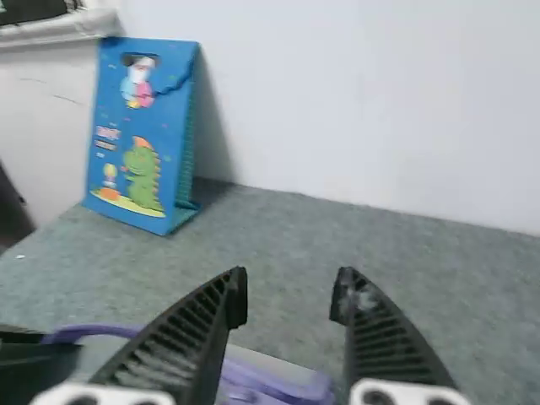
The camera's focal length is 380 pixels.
**What's farther from the viewpoint: the point at (453, 275) or the point at (170, 216)?**
Ranking the point at (453, 275) and the point at (170, 216) by depth, the farther comes out as the point at (170, 216).

**I want to know how far the point at (512, 140) is from the point at (445, 120). Report lengths in millimeters.**
distance from the point at (512, 140) to the point at (445, 120) is roughly 65 mm

**distance camera the point at (65, 346)
Report lengths in millimeters.**
From the look of it, the point at (65, 346) is 182 mm from the camera.

**Guess how far the point at (308, 135) is from the lens. Report lengths in millimeters.**
The camera depth at the point at (308, 135) is 492 mm.

**Who's farther from the camera here, the point at (512, 140) or the point at (337, 112)?**
Of the point at (512, 140) and the point at (337, 112), the one farther from the camera is the point at (337, 112).

**How far does the point at (453, 275) sit from the point at (65, 346), in millimeters?**
The distance from the point at (65, 346) to the point at (453, 275) is 356 mm.

**how far away is the point at (445, 120) from the camera in this shot
Report lengths in millimeters.**
The camera is separated from the point at (445, 120) by 399 mm.

**Taking depth into account, what's the distance between the point at (337, 112) and the point at (170, 216), in millimeters?**
The distance separating the point at (337, 112) and the point at (170, 216) is roughly 262 mm.

